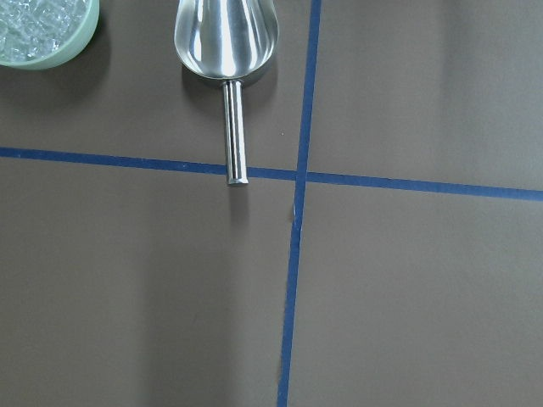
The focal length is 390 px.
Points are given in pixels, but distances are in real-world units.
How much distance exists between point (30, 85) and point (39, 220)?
13.9 centimetres

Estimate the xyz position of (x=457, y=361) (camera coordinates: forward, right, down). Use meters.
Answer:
(0.383, 0.181, 0.156)

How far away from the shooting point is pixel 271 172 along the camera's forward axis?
0.394 meters

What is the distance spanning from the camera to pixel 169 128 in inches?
15.64

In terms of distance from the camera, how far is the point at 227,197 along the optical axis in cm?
39.4

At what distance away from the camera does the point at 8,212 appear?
0.396 m

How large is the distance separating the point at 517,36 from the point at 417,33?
102 mm

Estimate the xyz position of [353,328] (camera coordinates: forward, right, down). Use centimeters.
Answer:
(38.6, 7.9, 12.4)

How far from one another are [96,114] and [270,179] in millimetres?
189

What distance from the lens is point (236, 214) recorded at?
0.393 metres

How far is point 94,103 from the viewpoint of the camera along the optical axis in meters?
0.399

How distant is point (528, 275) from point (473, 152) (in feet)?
0.437

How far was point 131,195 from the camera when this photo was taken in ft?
1.296

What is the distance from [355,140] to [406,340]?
0.204 meters

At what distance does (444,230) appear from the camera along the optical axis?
1.276ft

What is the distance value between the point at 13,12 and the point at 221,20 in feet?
0.641

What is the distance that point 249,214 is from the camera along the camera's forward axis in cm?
39.2

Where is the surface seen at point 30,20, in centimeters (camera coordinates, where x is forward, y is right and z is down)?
(36.4, -22.6, -17.0)
